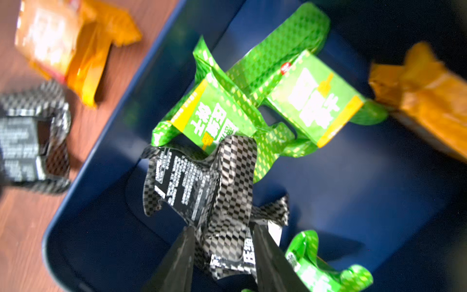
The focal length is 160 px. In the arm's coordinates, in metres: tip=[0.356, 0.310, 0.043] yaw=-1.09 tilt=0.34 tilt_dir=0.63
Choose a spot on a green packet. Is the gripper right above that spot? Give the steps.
Green packet: pixel (320, 277)
Spot straight below the gripper: (228, 237)
Error right in the picture ≈ 0.064 m
Error up in the picture ≈ -0.038 m
Picture right, in the arm's axes = (cos(yaw), sin(yaw)) = (cos(-1.09), sin(-1.09)) = (0.462, -0.887)
Picture up, in the arm's axes = (-sin(yaw), cos(yaw)) = (0.887, 0.462)
Move = error right * picture right + error up * picture up = 0.064 * (0.462, -0.887) + (-0.038) * (0.887, 0.462) = (-0.004, -0.074) m
Target = tip + move = (0.356, 0.310) + (-0.004, -0.074) = (0.352, 0.236) m
Length of the move = sqrt((-0.004)^2 + (-0.074)^2) = 0.074 m
Lined up (within 0.02 m)? 0.074 >= 0.02, so no
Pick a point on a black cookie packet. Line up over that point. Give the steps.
Black cookie packet: pixel (206, 187)
Spot straight below the gripper: (228, 237)
Error right in the picture ≈ -0.012 m
Error up in the picture ≈ 0.028 m
Picture right, in the arm's axes = (cos(yaw), sin(yaw)) = (cos(-1.09), sin(-1.09)) = (0.462, -0.887)
Picture up, in the arm's axes = (-sin(yaw), cos(yaw)) = (0.887, 0.462)
Move = error right * picture right + error up * picture up = -0.012 * (0.462, -0.887) + 0.028 * (0.887, 0.462) = (0.019, 0.024) m
Target = tip + move = (0.356, 0.310) + (0.019, 0.024) = (0.375, 0.334) m
Length of the move = sqrt(0.019^2 + 0.024^2) = 0.031 m
Lined up already (within 0.02 m)? 0.031 >= 0.02, so no
